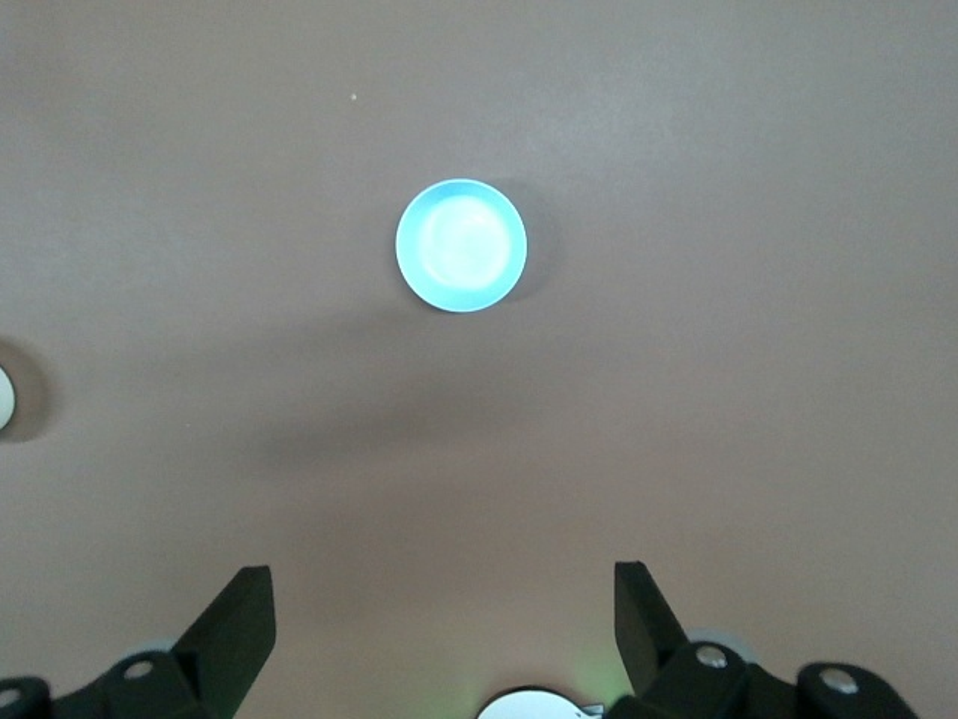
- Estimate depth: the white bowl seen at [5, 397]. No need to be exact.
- 60 cm
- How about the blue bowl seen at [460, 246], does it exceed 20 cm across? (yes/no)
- no
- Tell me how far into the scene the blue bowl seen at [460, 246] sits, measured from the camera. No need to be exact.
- 57 cm
